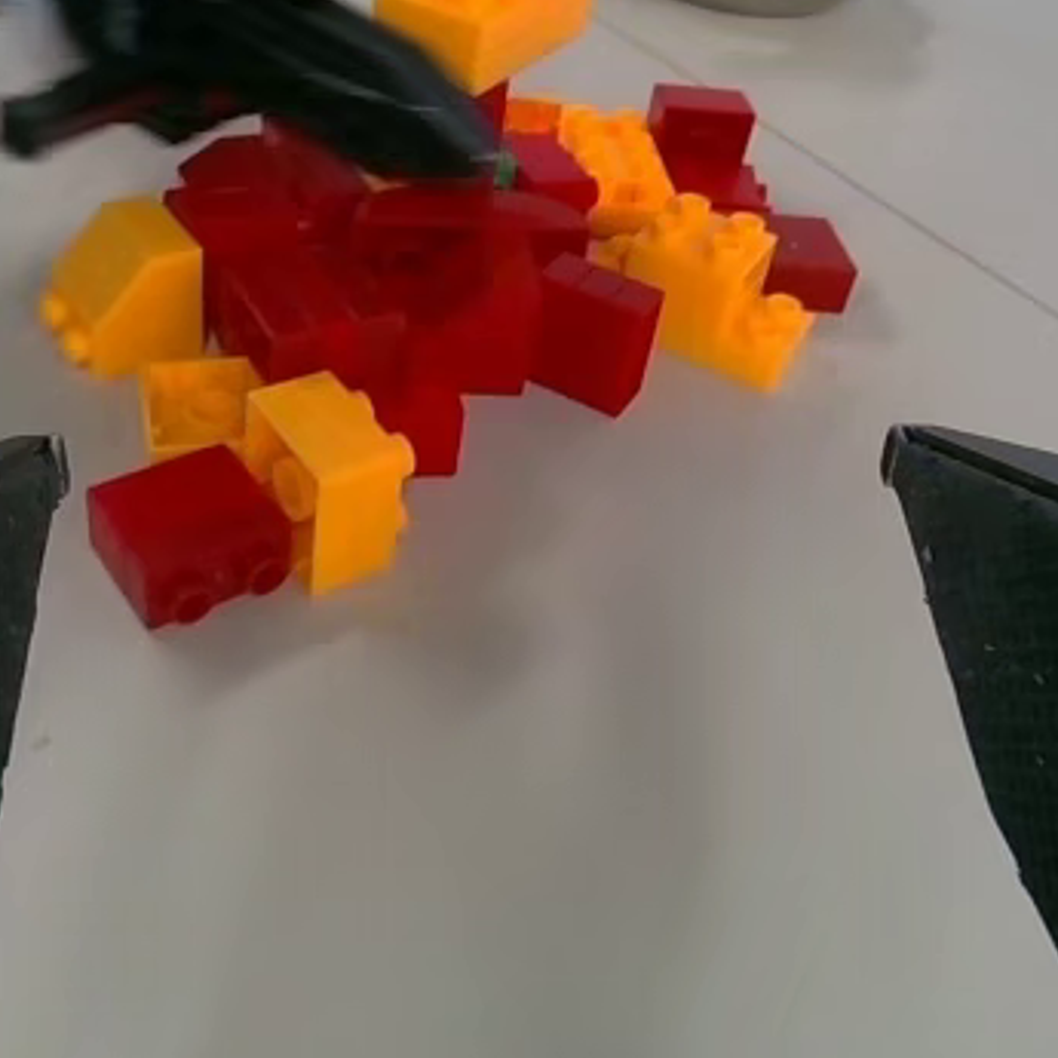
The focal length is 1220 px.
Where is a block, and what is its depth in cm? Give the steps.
Position in the image: (127, 283)
Endpoints: (118, 204), (124, 372)
Span in pixels = √((124 - 118)² + (372 - 204)²) = 168 px
Actual span ≈ 4.0 cm
Depth = focal length · actual span / span in pixels = 1220 · 4.0 / 168 = 29.0 cm
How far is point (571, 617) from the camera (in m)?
0.25
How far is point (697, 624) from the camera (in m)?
0.25
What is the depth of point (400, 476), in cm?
23.7
